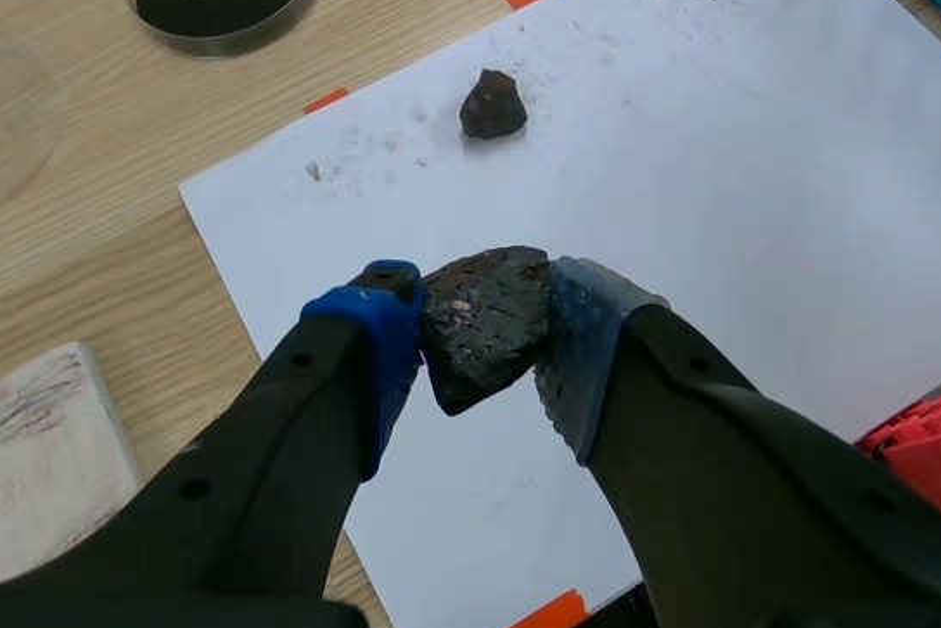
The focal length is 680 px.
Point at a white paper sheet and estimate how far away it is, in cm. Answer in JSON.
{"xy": [746, 137], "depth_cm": 26.1}
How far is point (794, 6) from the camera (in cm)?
28.2
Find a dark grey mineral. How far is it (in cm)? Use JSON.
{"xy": [485, 322], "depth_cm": 13.0}
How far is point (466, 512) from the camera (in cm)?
21.7
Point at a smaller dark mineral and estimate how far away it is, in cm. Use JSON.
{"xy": [492, 115], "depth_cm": 25.8}
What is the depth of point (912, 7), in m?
0.278
